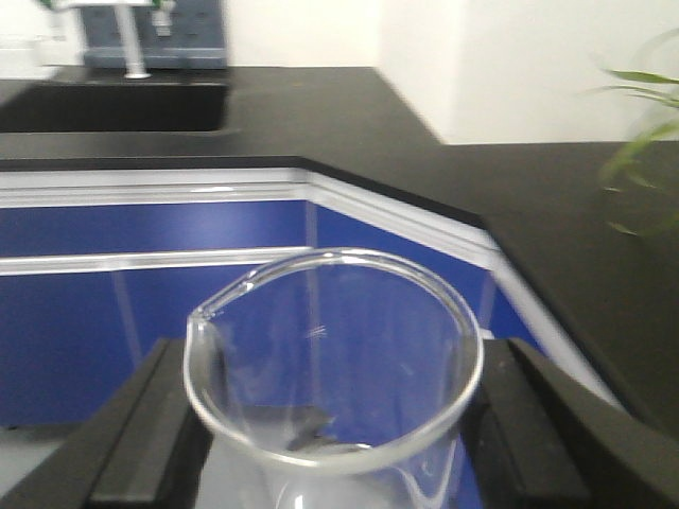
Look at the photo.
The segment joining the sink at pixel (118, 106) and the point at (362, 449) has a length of 146.9 cm.
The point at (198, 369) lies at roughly 10.7 cm from the camera.
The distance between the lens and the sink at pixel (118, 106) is 139.5 cm.
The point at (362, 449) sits 11.7 cm from the camera.
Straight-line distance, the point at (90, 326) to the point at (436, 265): 74.9 cm.
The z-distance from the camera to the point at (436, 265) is 87.9 cm.
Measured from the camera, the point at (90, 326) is 112.1 cm away.
